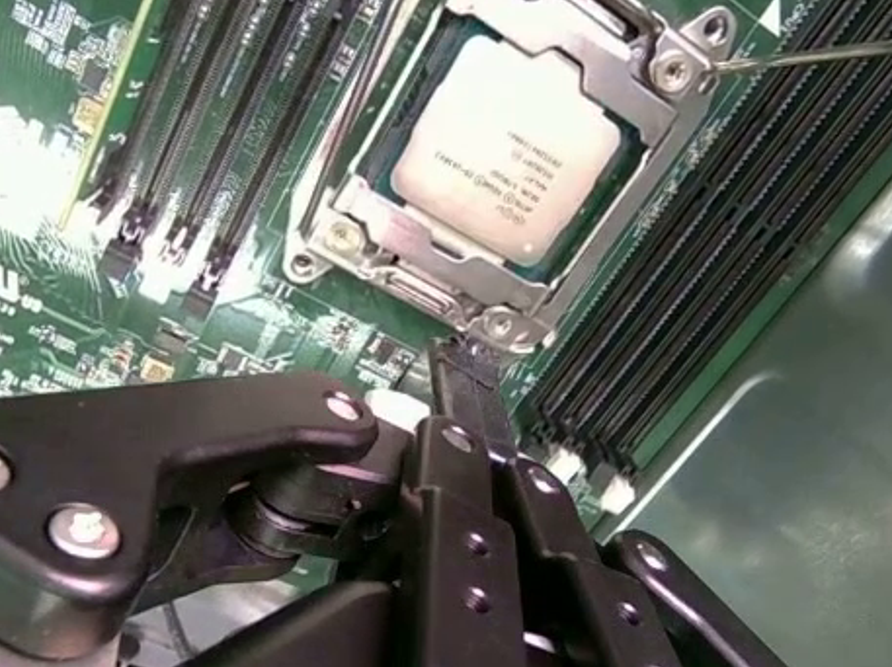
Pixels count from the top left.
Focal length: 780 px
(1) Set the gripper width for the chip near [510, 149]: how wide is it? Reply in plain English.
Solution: 4.3 centimeters wide.
